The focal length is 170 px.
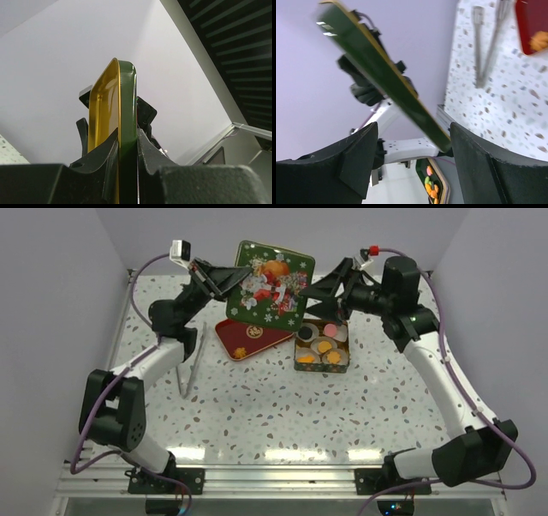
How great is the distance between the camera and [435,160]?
0.983 meters

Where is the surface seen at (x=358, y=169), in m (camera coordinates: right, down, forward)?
(-0.033, 0.038, 0.096)

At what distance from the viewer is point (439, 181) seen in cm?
89.6

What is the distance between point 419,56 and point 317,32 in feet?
1.400

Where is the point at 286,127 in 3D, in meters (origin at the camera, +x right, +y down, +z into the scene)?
(-0.570, 0.102, 0.729)

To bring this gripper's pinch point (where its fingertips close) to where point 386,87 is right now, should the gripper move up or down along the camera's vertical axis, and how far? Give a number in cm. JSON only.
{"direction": "up", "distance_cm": 2.9}

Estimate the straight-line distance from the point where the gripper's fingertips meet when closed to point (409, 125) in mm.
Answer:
769

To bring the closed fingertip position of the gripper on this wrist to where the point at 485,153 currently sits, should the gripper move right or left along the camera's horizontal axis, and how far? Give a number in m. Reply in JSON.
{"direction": "right", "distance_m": 0.034}

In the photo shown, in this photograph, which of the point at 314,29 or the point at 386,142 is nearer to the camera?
the point at 386,142

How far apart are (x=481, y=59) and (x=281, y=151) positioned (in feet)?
3.094

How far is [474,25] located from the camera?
600 millimetres

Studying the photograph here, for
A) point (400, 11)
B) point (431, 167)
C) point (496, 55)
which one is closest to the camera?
point (496, 55)

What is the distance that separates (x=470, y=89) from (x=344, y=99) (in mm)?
550

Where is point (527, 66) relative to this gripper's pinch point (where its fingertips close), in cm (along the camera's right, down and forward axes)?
(28.4, -11.4, 27.0)

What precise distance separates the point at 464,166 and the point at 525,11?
478 mm

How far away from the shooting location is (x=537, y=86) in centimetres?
39.8

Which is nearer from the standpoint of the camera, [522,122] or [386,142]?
[522,122]

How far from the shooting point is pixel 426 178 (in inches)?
39.95

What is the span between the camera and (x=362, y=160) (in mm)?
104

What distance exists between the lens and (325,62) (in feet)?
2.223

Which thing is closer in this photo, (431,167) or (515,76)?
(515,76)

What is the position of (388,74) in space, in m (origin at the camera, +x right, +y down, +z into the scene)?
(-0.018, -0.020, 0.110)

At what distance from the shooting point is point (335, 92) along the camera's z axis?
0.733 metres

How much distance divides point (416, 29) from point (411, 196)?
250.6 centimetres

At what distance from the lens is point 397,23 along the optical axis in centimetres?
70.1

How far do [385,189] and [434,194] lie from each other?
2.061 meters

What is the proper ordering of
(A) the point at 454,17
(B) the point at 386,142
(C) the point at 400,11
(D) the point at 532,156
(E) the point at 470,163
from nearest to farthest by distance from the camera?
(E) the point at 470,163 → (D) the point at 532,156 → (B) the point at 386,142 → (C) the point at 400,11 → (A) the point at 454,17
